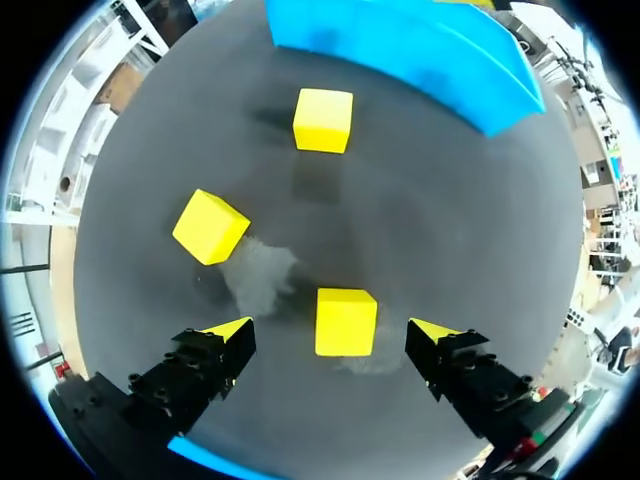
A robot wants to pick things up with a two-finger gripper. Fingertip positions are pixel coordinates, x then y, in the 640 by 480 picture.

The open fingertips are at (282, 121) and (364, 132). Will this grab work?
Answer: Yes

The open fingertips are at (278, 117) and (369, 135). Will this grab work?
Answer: Yes

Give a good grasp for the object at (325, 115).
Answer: [[282, 125], [363, 133]]

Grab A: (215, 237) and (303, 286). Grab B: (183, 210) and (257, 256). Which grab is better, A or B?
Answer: B

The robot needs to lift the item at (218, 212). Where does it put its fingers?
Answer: [[194, 268], [246, 187]]

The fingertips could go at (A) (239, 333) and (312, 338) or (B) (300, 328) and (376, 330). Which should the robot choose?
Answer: B

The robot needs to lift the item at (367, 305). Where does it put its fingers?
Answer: [[297, 313], [381, 316]]

